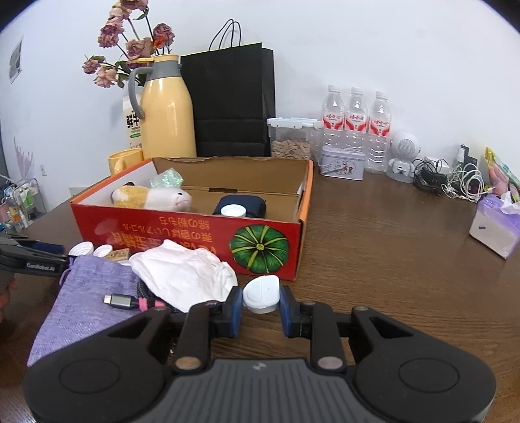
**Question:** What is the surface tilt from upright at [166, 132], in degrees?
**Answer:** 1

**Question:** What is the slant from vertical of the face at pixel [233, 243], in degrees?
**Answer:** 2

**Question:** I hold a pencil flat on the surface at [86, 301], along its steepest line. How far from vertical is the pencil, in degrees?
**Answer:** 76

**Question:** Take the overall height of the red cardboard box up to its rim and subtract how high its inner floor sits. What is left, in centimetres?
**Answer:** 7.0

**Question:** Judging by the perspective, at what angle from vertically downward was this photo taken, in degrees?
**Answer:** 64

